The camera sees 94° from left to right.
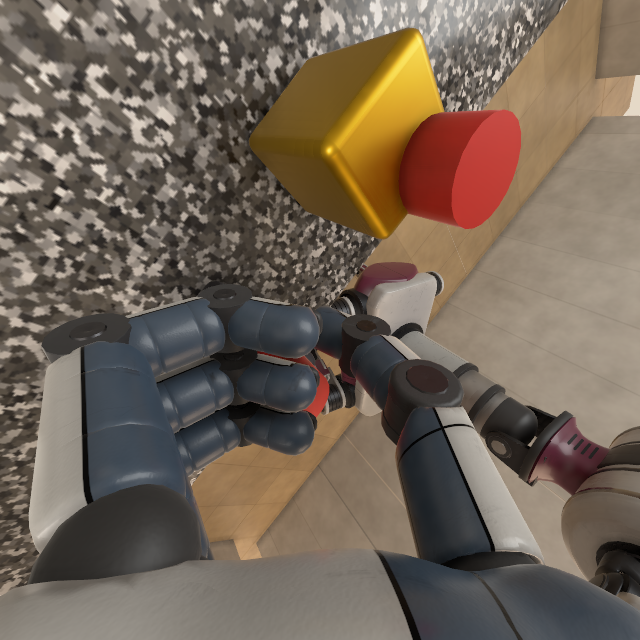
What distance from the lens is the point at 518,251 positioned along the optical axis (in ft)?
6.492

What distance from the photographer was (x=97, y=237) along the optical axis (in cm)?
14.7

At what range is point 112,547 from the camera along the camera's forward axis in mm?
34

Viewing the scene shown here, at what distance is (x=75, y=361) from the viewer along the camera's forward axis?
0.060 meters

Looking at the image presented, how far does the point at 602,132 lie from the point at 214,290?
298.0cm

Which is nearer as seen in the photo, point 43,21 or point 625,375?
point 43,21

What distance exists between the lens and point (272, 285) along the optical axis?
0.217 metres

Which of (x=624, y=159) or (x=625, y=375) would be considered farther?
(x=624, y=159)

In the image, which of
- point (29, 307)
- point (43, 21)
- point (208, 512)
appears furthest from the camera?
point (208, 512)

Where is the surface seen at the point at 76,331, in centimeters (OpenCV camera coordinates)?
(-5.6, 0.3, 6.9)

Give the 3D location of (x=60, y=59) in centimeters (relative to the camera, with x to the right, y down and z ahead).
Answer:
(-10.1, -10.1, 11.6)

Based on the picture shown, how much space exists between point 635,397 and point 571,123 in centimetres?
176.6

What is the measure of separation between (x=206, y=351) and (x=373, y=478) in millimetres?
2111

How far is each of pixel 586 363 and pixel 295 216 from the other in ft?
6.418

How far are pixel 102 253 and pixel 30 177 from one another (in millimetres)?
39

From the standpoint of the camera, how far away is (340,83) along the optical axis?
0.122m

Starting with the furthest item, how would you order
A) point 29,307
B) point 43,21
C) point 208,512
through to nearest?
point 208,512, point 29,307, point 43,21

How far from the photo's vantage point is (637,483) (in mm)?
463

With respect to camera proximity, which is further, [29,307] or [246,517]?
[246,517]

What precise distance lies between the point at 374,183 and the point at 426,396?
3.59 inches

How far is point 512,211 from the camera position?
2055 millimetres

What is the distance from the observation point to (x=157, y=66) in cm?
13.1

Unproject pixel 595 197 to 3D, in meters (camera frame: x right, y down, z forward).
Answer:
(1.714, -0.762, 1.847)
